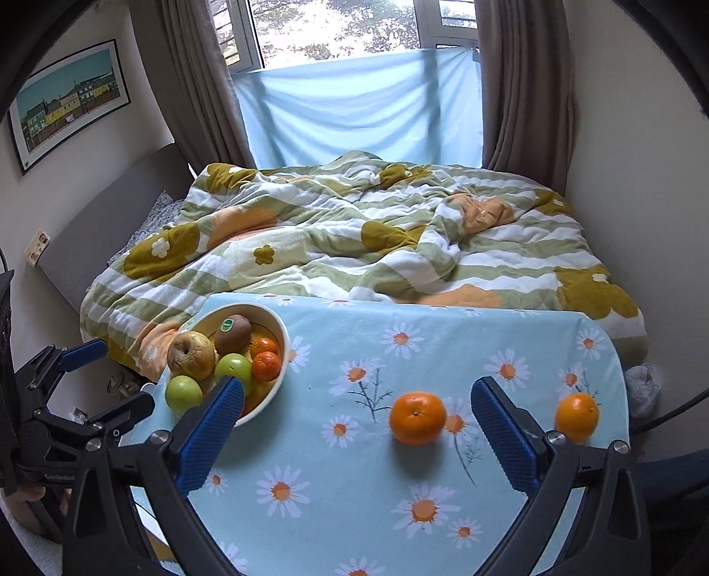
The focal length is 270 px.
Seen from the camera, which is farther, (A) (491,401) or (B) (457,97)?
(B) (457,97)

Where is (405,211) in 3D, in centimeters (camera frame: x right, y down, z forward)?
(17.2, -31.3, 88.2)

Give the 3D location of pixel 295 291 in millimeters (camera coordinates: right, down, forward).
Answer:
(-141, -27, 635)

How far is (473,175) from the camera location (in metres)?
1.015

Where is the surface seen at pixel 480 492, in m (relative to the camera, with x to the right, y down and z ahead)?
(0.130, 0.197, 0.210)

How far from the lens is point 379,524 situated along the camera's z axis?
8.13 inches

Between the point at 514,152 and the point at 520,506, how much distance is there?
1.379 meters

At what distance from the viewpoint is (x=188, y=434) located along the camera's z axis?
0.225ft

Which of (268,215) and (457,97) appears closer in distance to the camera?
(268,215)

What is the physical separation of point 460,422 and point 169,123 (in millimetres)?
1854

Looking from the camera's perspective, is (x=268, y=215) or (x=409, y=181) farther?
(x=409, y=181)

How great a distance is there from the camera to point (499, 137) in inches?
38.96

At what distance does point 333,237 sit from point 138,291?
0.714m

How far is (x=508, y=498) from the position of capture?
0.644 feet

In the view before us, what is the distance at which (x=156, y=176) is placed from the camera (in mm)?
1087

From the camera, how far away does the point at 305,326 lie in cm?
38.9

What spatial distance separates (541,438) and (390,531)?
0.231 meters

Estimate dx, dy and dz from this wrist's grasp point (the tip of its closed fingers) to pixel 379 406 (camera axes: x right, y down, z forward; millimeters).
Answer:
(27, 83, 167)

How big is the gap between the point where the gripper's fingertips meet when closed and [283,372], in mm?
198

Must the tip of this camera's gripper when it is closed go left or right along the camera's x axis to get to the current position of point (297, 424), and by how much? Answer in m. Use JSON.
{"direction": "left", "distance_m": 0.070}

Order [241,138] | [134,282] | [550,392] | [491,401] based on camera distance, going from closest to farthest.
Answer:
[491,401] < [550,392] < [134,282] < [241,138]

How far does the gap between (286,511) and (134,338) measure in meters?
0.808

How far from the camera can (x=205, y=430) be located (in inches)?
2.97

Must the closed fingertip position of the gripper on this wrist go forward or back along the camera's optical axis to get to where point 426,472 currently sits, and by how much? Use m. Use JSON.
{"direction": "forward", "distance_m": 0.109}

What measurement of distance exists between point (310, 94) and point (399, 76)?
1.559 ft

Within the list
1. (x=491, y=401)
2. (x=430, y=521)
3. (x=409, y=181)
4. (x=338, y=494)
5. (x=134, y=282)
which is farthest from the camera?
(x=409, y=181)

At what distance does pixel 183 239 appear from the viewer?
31.66 inches
